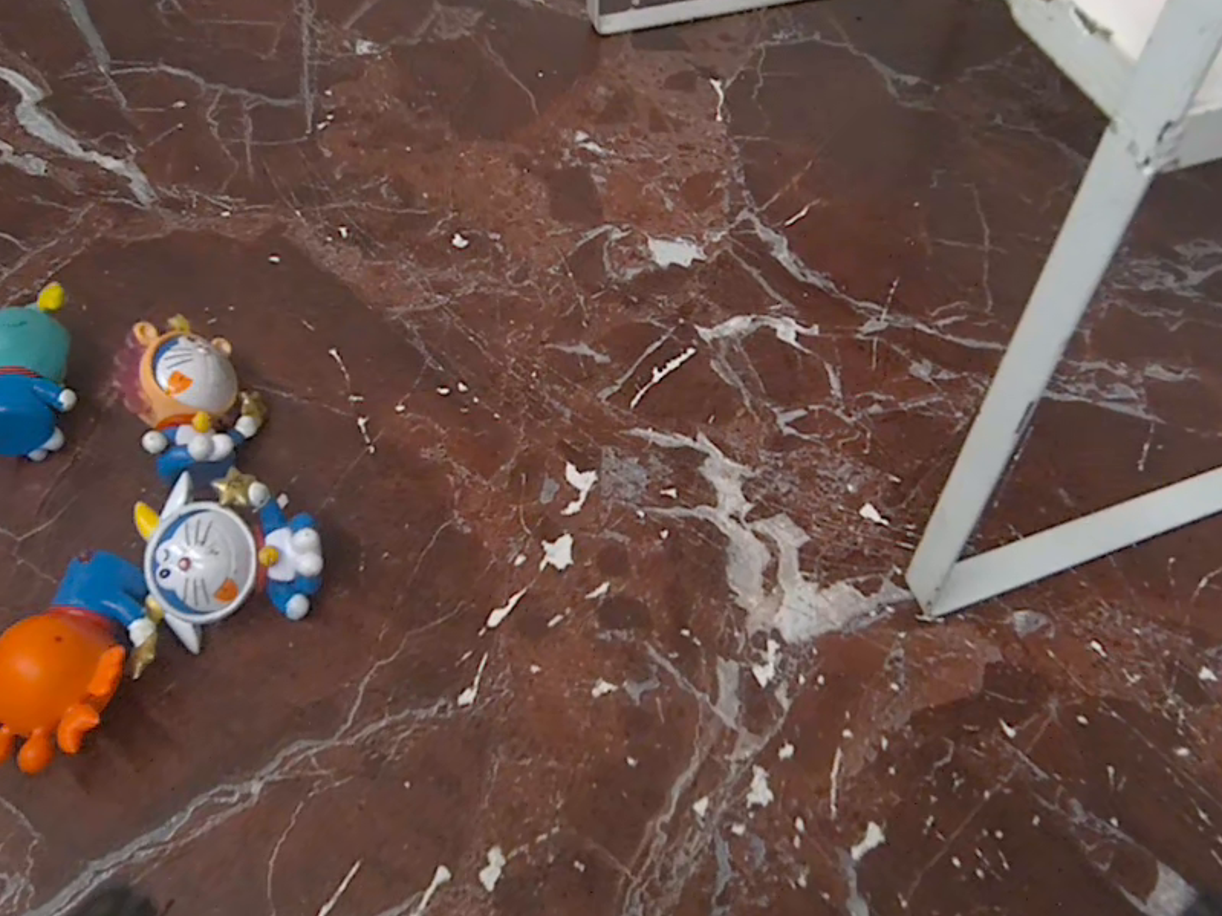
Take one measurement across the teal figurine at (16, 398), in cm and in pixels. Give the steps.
True size ≈ 4.4 cm
Edge pixels: (8, 307), (23, 460)
Apparent size = √((23 - 8)² + (460 - 307)²) = 154 px
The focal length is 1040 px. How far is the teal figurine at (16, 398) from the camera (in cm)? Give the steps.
Depth = focal length × true size / apparent size = 1040 × 4.4 / 154 = 29.7 cm
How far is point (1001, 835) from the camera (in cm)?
25.8
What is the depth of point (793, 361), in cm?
35.1
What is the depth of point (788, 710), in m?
0.27
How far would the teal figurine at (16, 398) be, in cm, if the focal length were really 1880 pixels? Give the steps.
Depth = focal length × true size / apparent size = 1880 × 4.4 / 154 = 53.7 cm
